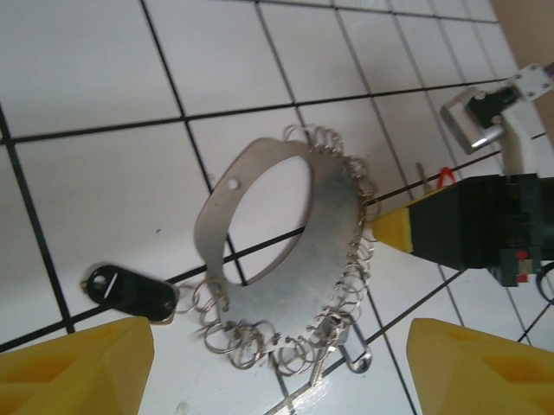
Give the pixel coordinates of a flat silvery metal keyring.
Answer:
(320, 233)

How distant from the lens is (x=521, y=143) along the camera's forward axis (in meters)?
0.217

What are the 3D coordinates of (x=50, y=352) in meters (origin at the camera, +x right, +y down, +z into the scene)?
(-0.048, 0.031, 0.073)

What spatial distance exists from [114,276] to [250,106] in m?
0.156

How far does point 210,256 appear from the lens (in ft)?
0.721

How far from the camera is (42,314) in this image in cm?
16.9

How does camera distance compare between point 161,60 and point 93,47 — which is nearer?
point 93,47

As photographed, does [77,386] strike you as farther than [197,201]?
No

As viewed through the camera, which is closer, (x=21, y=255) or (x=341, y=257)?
(x=21, y=255)

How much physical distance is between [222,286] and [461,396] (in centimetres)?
16.7

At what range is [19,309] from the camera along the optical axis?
6.49 inches

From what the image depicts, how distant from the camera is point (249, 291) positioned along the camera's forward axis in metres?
0.227

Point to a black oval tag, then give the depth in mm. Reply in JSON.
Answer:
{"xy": [129, 292], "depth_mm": 187}

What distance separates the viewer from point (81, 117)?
20.1 centimetres

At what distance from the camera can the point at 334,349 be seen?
0.249 metres

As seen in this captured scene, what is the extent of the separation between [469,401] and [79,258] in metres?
0.185

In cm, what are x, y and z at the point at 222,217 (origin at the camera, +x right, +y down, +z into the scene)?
(-3.5, 0.5, 23.1)

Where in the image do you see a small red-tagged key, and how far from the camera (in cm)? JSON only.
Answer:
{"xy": [443, 177], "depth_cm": 36.8}

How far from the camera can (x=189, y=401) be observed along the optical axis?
193mm

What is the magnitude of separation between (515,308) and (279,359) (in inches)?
12.24
